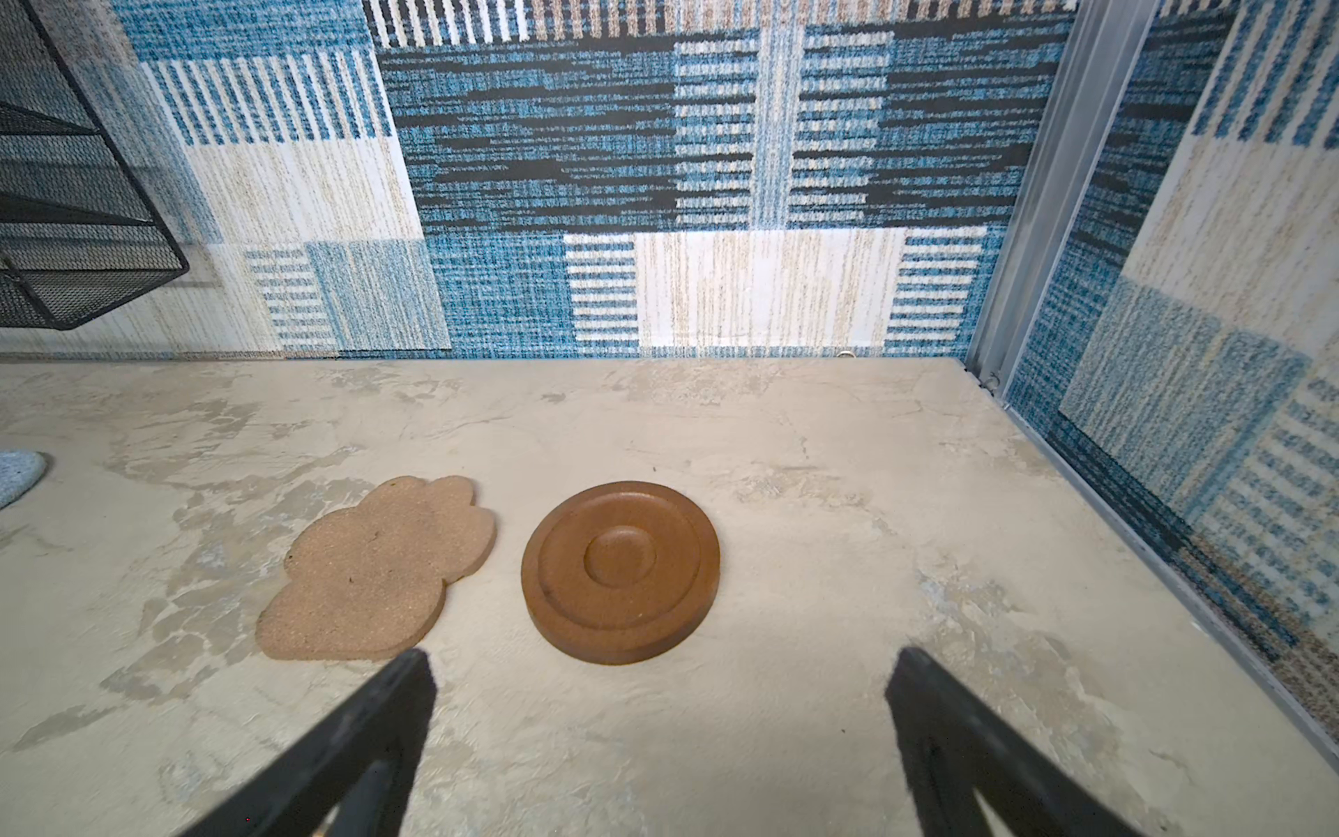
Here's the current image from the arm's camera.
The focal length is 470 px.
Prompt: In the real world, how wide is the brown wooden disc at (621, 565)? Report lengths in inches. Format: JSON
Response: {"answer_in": 4.1}

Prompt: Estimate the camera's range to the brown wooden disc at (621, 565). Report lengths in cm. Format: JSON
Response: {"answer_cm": 26.0}

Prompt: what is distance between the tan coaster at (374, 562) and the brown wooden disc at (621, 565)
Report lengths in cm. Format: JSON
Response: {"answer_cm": 14.1}

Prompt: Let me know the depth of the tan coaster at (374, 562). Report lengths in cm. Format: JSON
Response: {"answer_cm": 26.7}

